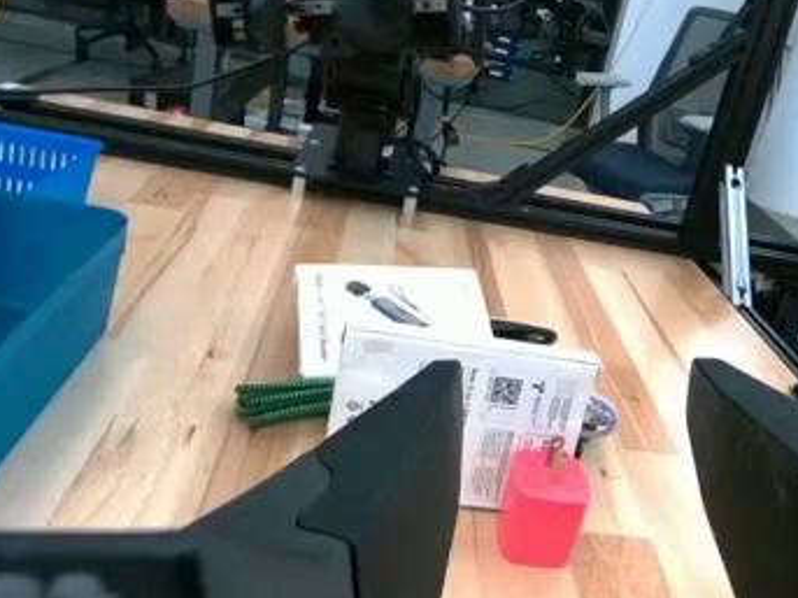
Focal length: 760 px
At its longest, the pink plug measures roughly 5.4 cm.
The white box near (526, 382) sits 33.1 cm from the camera.
The pink plug measures 3.5 cm across.
The pink plug is at a depth of 32.3 cm.
